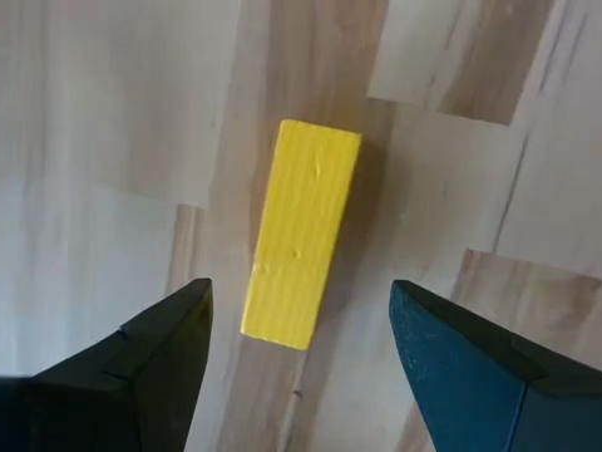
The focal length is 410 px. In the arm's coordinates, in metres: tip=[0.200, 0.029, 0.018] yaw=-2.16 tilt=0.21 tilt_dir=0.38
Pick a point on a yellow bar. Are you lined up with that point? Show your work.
Yellow bar: at (302, 232)
Where the gripper would land: (314, 277)
Error right in the picture: about -0.004 m
Error up in the picture: about 0.014 m
Picture right, in the arm's axes = (cos(yaw), sin(yaw)) = (cos(-2.16), sin(-2.16)) = (-0.556, -0.831)
Picture up, in the arm's axes = (-sin(yaw), cos(yaw)) = (0.831, -0.556)
Move = error right * picture right + error up * picture up = -0.004 * (-0.556, -0.831) + 0.014 * (0.831, -0.556) = (0.014, -0.004) m
Goal = tip + move = (0.200, 0.029) + (0.014, -0.004) = (0.214, 0.025) m
Length of the move = sqrt(0.014^2 + (-0.004)^2) = 0.015 m
Lined up (within 0.02 m)? 0.015 < 0.02, so yes
